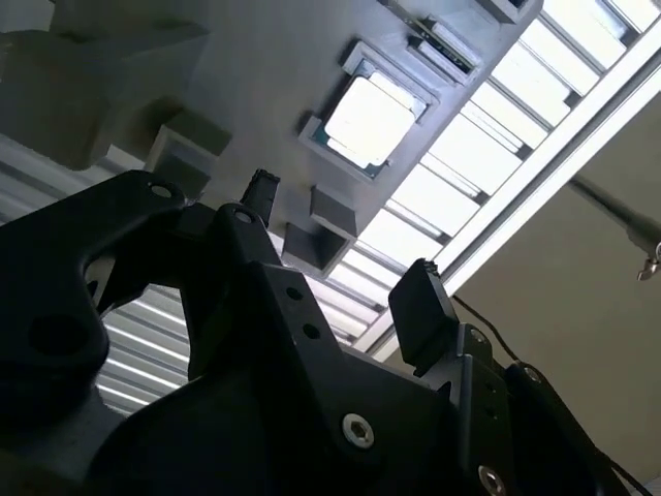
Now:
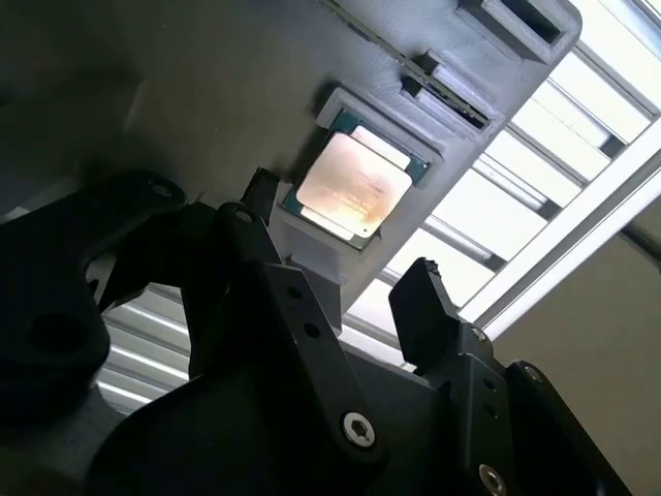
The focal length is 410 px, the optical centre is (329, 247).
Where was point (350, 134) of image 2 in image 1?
[368, 79]
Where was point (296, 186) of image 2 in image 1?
[325, 121]
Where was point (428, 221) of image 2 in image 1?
[425, 157]
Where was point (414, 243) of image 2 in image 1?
[414, 176]
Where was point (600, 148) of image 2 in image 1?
[563, 101]
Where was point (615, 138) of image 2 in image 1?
[574, 93]
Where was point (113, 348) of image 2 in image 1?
hidden
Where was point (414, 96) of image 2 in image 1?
[417, 48]
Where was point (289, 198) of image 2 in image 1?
[319, 132]
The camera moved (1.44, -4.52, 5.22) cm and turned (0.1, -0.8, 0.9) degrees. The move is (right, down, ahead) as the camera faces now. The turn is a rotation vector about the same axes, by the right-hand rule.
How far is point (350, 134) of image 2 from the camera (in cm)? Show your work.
In image 1: (368, 79)
Lens distortion: small
Corrected for the turn = (368, 79) rotated by (-0.1, 0.8, -0.9) degrees = (371, 79)
Disparity in y = 79 - 134 = -55 px
Pixels from centre = 79 - 247 = -168 px
Depth = (focal length * move down - pixels from centre * move ahead) / disparity = (410 * (-4.52) - (-168) * 5.22) / (-55) = (-1853.2 - (-876.96)) / (-55) = -976.24 / (-55) = 17.7 cm
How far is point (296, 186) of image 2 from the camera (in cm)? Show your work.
In image 1: (325, 121)
Lens distortion: small
Corrected for the turn = (325, 121) rotated by (-0.1, 0.8, -0.9) degrees = (329, 122)
Disparity in y = 122 - 186 = -64 px
Pixels from centre = 122 - 247 = -125 px
Depth = (focal length * move down - pixels from centre * move ahead) / disparity = (410 * (-4.52) - (-125) * 5.22) / (-64) = (-1853.2 - (-652.5)) / (-64) = -1200.7 / (-64) = 18.8 cm
